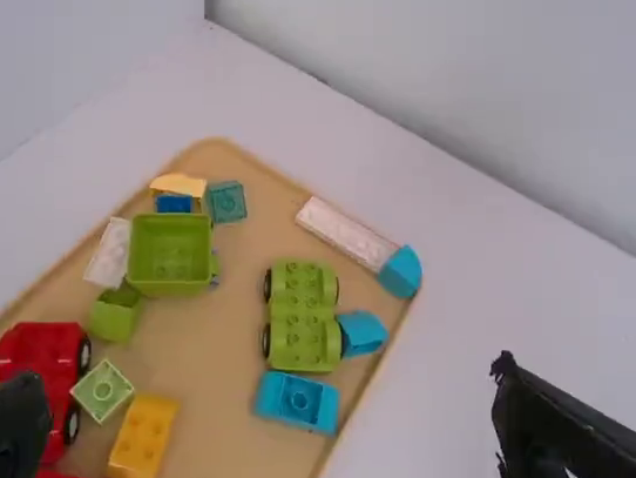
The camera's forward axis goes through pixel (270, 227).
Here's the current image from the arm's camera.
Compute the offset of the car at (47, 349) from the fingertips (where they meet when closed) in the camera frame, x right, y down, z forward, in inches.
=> [-6.3, 2.1, 9.1]
